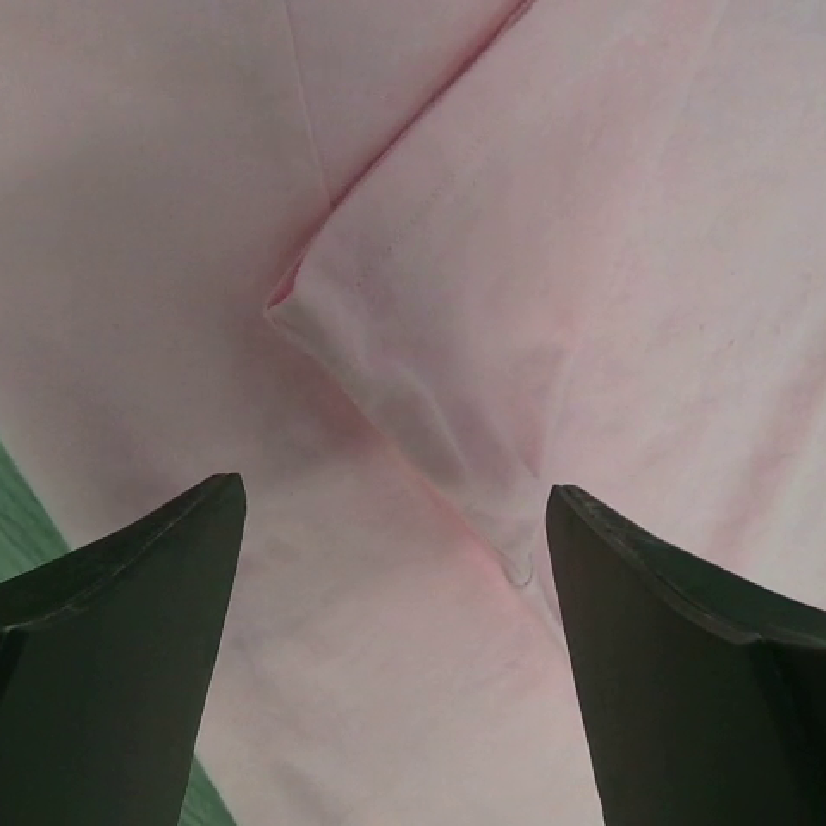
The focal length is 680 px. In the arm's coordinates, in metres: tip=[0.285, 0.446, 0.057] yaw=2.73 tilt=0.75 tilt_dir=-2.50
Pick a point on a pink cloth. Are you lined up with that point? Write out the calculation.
Pink cloth: pixel (632, 271)
Going straight down, the gripper lands at: (343, 454)
Gap right in the image ≈ 0.089 m
Gap up in the image ≈ 0.046 m
Image right, in the arm's axes = (cos(yaw), sin(yaw)) = (cos(2.73), sin(2.73)) = (-0.916, 0.400)
Image up, in the arm's axes = (-sin(yaw), cos(yaw)) = (-0.400, -0.916)
Move = gap right × image right + gap up × image up = 0.089 × (-0.916, 0.400) + 0.046 × (-0.400, -0.916) = (-0.100, -0.007) m
New position = tip + move = (0.285, 0.446) + (-0.100, -0.007) = (0.185, 0.439) m
Length of the move = √((-0.100)² + (-0.007)²) = 0.100 m
Lined up (within 0.02 m)? 0.100 ≥ 0.02, so no
